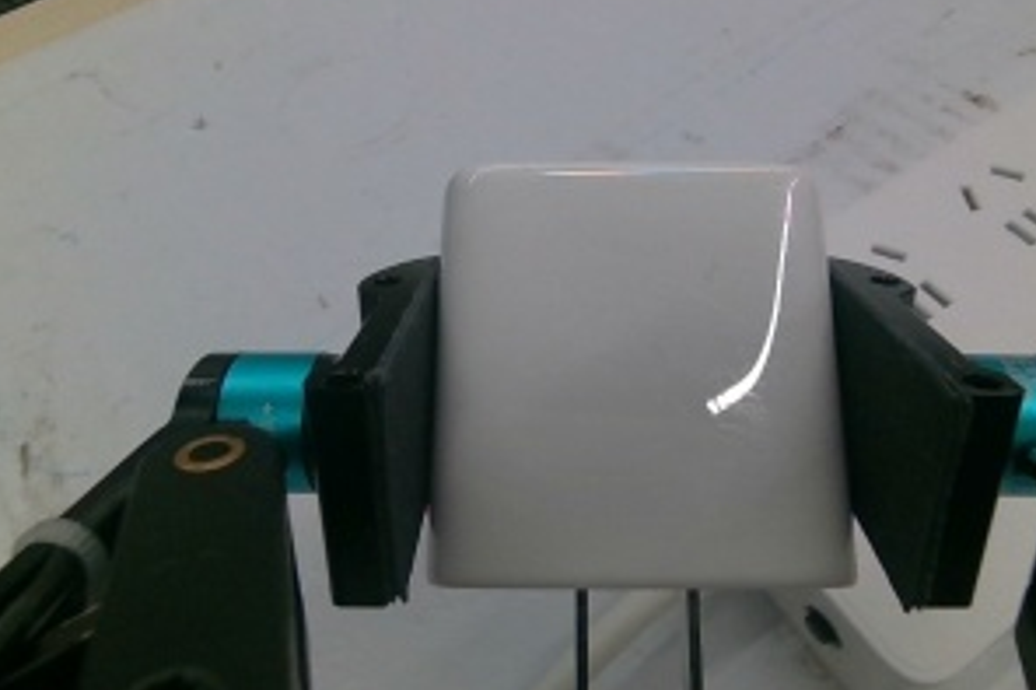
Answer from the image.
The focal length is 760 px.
How wide do my fingers need to spread to hold the glossy white plug block at (x=638, y=443)? No need to be exact.

4 cm

Camera-to-glossy white plug block at (x=638, y=443) range? No need to be exact.

8 cm

